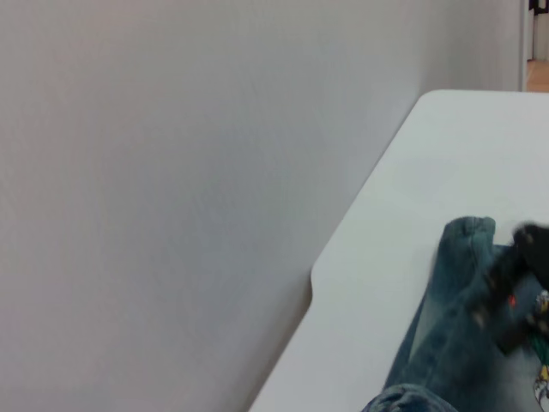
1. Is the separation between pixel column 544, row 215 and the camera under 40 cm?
No.
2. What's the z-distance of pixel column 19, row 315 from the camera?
About 32.2 cm.
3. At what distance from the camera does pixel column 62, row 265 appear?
About 33.9 cm.
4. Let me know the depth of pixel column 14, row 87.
About 28.9 cm.
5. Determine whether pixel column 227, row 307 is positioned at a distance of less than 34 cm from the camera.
No.
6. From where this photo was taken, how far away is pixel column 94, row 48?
About 32.5 cm.
